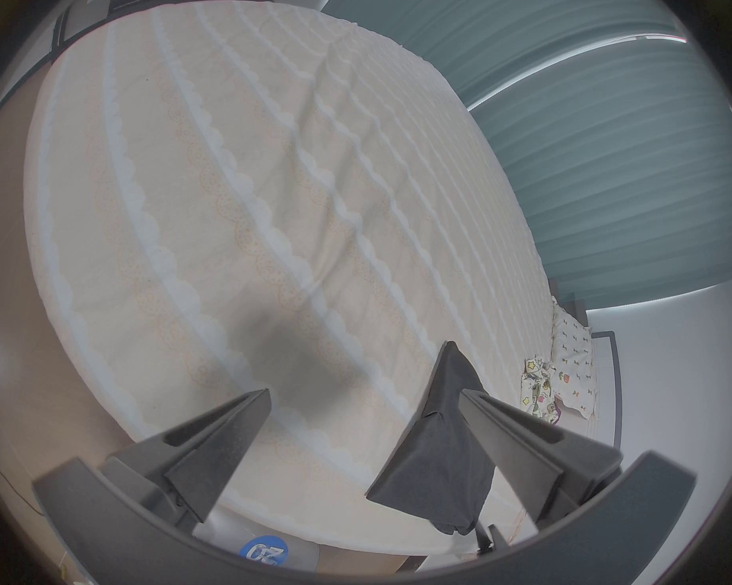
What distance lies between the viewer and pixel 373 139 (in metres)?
0.238

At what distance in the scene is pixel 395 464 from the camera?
0.164 metres

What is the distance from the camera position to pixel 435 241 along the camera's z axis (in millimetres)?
279

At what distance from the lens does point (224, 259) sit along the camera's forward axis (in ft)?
0.395

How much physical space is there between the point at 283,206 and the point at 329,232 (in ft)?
0.147

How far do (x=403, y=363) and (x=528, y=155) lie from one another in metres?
1.570

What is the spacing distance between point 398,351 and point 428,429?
93 mm

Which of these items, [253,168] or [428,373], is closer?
[253,168]

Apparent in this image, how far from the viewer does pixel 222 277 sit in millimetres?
119

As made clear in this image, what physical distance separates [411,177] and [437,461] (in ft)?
1.202

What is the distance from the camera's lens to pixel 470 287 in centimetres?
32.4

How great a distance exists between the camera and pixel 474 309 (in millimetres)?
323

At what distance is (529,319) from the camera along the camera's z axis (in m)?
0.595

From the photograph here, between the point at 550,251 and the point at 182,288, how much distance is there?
189.3 cm

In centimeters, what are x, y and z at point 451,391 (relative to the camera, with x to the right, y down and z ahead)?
(10.4, 12.0, 22.3)

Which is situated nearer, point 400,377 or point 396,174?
point 400,377

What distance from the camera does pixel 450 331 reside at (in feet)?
0.875

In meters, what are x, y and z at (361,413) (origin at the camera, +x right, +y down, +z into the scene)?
(-0.004, 0.105, 0.163)

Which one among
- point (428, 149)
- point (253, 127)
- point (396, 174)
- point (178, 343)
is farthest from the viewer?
point (428, 149)

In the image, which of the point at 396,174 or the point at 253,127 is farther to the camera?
the point at 396,174

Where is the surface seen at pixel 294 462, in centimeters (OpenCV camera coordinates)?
(-5.3, 12.6, 12.0)

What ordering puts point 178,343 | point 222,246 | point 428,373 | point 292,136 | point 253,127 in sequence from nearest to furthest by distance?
point 178,343 → point 222,246 → point 253,127 → point 292,136 → point 428,373

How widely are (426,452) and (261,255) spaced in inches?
9.39
